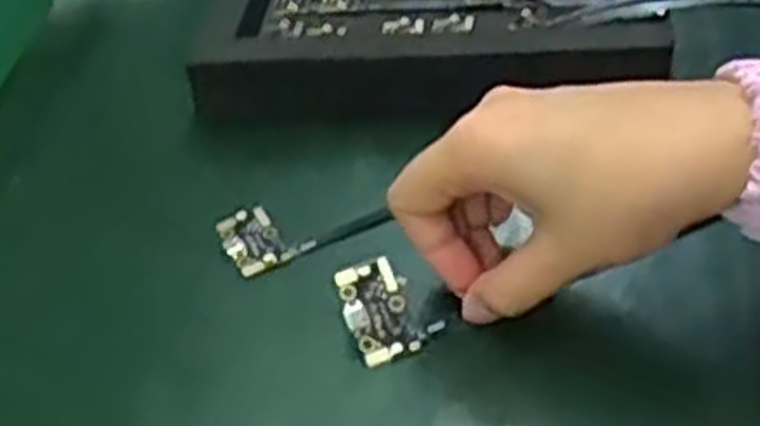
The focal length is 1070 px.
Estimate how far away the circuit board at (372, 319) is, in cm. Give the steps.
Edge pixels: (360, 263), (394, 361)
Real size ≈ 3.7 cm
Apparent size = √((394 - 360)² + (361 - 263)²) = 104 px
Distance = focal length · real size / apparent size = 1070 · 3.7 / 104 = 38.1 cm
